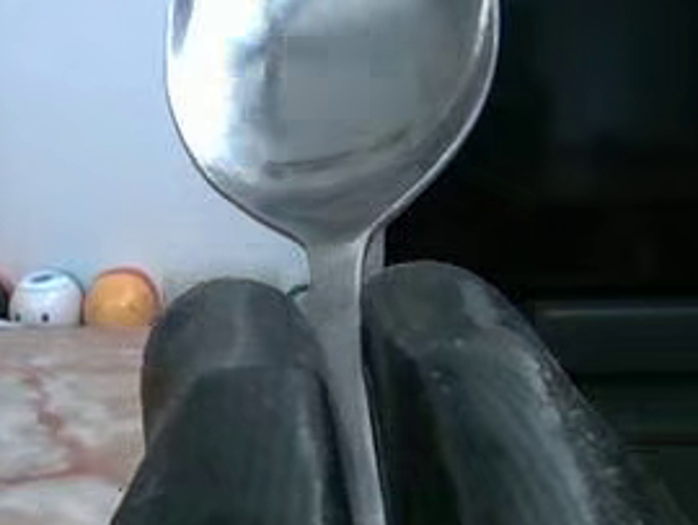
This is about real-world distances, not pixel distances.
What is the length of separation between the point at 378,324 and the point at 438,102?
3.5cm

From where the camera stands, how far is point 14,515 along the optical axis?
0.497 meters

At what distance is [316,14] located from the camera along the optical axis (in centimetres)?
12.0

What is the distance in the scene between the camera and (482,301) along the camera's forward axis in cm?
9.4

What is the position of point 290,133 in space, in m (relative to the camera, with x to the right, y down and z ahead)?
(-0.007, -0.014, 0.119)

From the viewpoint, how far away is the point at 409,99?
118 millimetres

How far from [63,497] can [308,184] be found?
446 mm

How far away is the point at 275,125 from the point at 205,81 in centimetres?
1.0

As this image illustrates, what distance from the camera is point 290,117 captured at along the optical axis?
119 millimetres

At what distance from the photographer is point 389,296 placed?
3.86 inches

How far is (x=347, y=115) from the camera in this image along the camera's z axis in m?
0.118

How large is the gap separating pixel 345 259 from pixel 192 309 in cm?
2.5

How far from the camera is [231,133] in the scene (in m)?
0.120

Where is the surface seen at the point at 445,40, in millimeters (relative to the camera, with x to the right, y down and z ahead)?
(10, -24, 120)

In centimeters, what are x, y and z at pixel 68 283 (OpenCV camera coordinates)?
(-38.9, 2.8, 140.9)

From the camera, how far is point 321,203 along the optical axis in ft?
0.385
